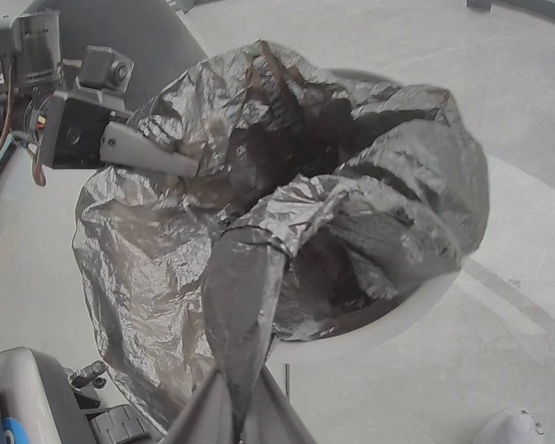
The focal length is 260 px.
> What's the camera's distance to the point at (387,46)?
52.8cm.
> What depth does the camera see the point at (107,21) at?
25.0cm.
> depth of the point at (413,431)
24.3cm.
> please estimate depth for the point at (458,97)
40.9cm.
